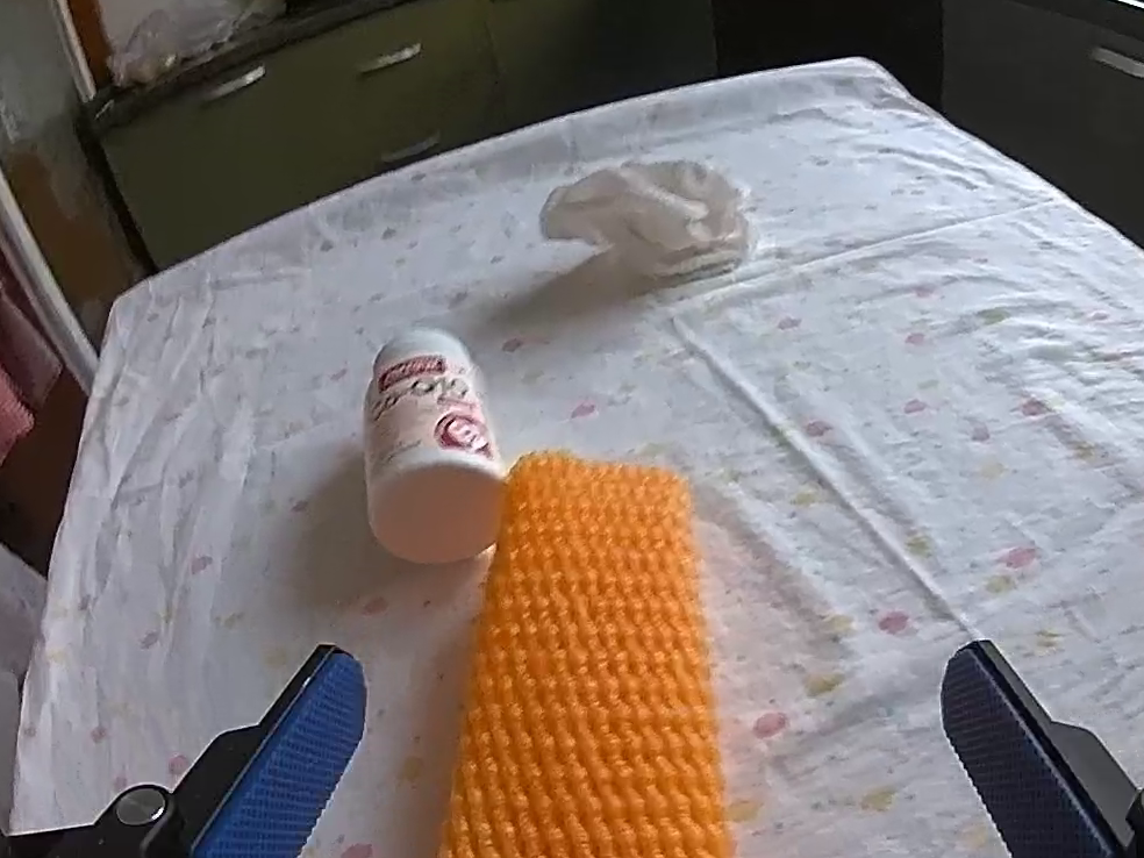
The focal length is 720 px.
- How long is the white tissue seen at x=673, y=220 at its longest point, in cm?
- Best guess, 9.5 cm.
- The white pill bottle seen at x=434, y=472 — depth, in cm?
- 20.4 cm from the camera.
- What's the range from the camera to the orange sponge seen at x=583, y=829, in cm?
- 14.2 cm from the camera.
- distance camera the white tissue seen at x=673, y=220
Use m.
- 0.300 m, roughly.
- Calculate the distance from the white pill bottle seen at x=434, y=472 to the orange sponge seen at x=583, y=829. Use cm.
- Approximately 11.0 cm.
